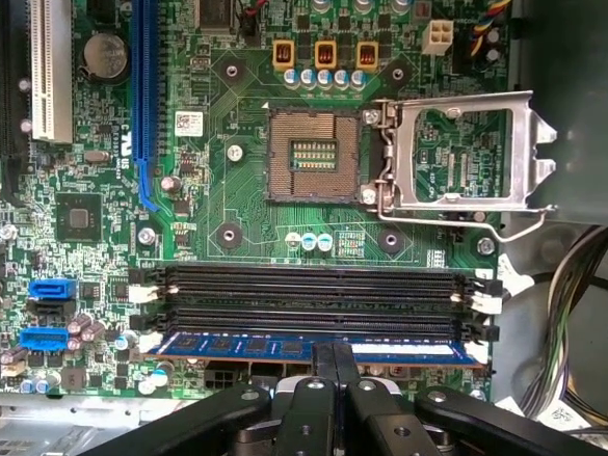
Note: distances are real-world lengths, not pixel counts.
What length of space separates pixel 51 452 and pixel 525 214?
248 mm

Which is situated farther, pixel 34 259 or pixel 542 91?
pixel 34 259

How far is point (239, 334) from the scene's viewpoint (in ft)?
0.62

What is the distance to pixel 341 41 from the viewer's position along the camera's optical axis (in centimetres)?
18.4

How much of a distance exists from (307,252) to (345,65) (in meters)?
0.09

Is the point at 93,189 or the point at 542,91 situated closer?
the point at 542,91

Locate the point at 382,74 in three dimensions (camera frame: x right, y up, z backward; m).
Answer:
(0.036, 0.069, -0.185)

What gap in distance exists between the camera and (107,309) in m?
0.20

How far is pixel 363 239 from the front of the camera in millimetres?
190

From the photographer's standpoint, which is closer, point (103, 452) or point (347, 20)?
point (103, 452)

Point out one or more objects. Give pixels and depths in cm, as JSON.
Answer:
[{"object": "ram", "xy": [282, 346], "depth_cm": 17.9}, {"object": "green motherboard", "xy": [231, 197], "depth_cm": 19.0}, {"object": "open processor socket", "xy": [313, 155], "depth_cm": 18.7}]

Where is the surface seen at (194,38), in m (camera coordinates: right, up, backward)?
(-0.050, 0.086, -0.186)

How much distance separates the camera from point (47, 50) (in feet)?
0.57

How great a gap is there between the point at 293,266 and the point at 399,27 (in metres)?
0.12

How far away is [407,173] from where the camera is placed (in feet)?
0.59

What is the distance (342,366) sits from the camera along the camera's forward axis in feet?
0.46

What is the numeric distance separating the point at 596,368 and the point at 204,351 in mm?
189

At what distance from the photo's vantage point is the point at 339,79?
178 mm
